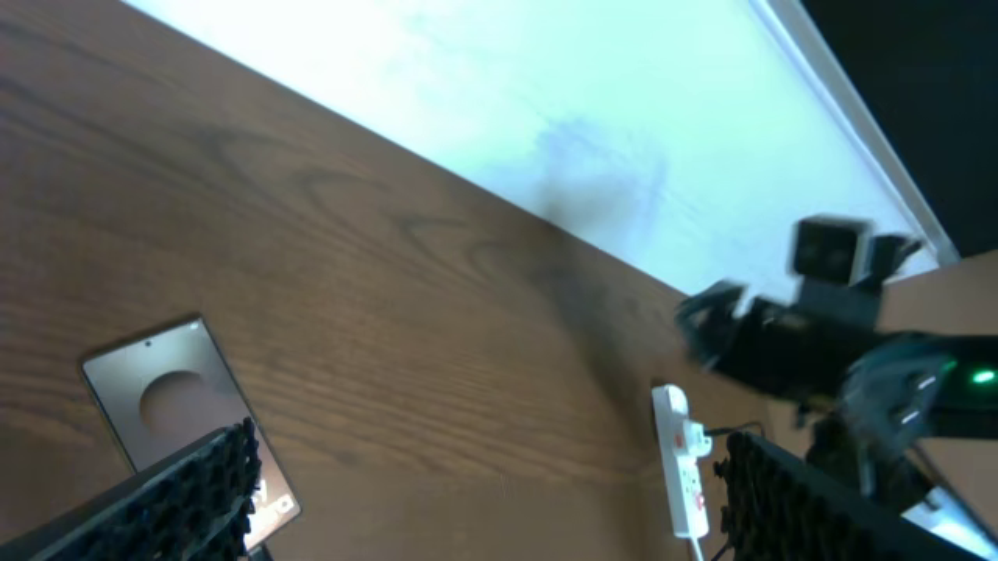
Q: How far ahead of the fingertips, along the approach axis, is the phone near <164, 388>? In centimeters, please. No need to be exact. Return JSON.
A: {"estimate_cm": 20}
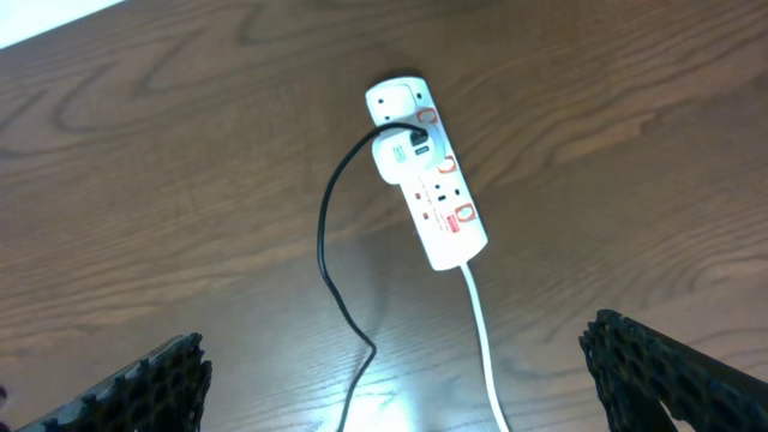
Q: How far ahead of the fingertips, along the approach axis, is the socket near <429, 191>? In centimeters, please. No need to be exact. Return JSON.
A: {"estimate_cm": 31}
